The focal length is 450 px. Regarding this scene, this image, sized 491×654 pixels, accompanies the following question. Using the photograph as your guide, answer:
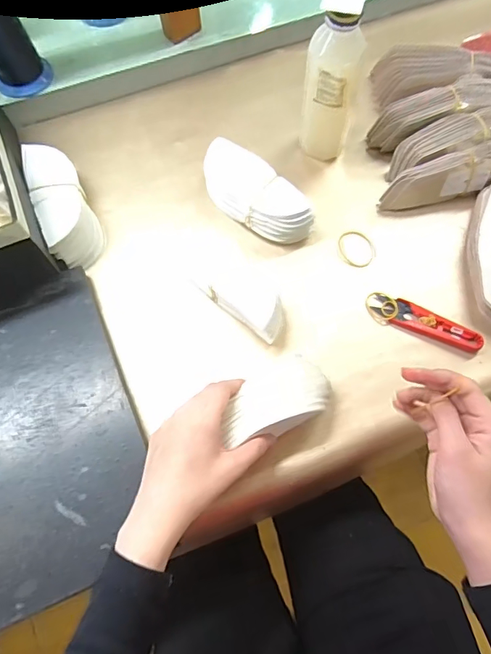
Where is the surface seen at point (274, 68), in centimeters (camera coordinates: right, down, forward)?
(3.8, -33.6, 60.4)

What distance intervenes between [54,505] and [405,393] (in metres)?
0.324

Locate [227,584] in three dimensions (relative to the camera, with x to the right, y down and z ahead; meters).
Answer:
(-0.020, 0.285, 0.490)

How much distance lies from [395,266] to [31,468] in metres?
0.423

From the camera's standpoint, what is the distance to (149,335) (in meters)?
0.497

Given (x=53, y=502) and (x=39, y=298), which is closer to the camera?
(x=53, y=502)

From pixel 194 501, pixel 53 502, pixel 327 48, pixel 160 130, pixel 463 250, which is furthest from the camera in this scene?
pixel 160 130

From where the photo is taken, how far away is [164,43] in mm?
607

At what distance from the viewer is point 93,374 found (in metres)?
0.447

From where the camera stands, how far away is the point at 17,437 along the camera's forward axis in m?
0.426

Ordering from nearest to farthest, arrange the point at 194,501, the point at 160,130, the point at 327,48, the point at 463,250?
the point at 194,501, the point at 327,48, the point at 463,250, the point at 160,130

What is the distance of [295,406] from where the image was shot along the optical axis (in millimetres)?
414

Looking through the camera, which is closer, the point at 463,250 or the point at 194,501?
the point at 194,501

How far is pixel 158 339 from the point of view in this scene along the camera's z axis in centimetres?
49.5

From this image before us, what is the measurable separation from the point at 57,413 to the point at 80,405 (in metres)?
0.021

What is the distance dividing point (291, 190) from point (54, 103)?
1.105 feet

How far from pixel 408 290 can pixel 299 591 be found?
0.376m

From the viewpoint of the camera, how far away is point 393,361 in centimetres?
46.3

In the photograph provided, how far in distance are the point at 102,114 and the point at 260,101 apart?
0.203m

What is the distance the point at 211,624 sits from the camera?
45.8 centimetres

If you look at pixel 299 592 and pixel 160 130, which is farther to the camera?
pixel 160 130

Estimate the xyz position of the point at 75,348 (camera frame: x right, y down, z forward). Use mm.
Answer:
(-169, 22, 456)

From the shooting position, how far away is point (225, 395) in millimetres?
393
